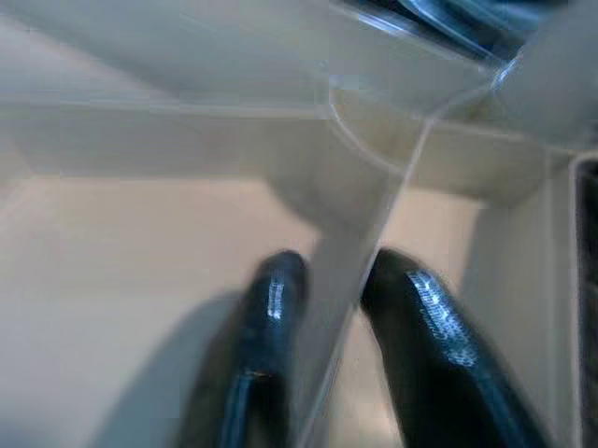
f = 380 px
Please report the distance between the lens and the surface at column 559, row 295.
a) 0.102 m
b) 0.050 m
a
How far back from the lens is the surface at column 460, row 343?
a) 0.035 m
b) 0.063 m
b
is the surface at column 563, row 337 more distant from the lens than the surface at column 462, row 335
a) No
b) Yes
b
Tell me if the surface at column 377, row 269 is nearer to the camera than 0.05 m.
a) Yes
b) No
b
What depth would a depth sensor at the camera report for the surface at column 259, row 206?
a) 0.046 m
b) 0.027 m
c) 0.081 m
d) 0.141 m
d
Say the depth of the surface at column 168, row 335.
a) 0.038 m
b) 0.106 m
c) 0.063 m
d) 0.176 m
b
How far is the surface at column 259, row 206 to the surface at column 460, row 343?
a) 0.017 m
b) 0.094 m
c) 0.030 m
d) 0.053 m
b
The surface at column 168, row 335 and the surface at column 563, row 337: distance?
a) 0.235 m
b) 0.158 m
c) 0.071 m
d) 0.106 m
d
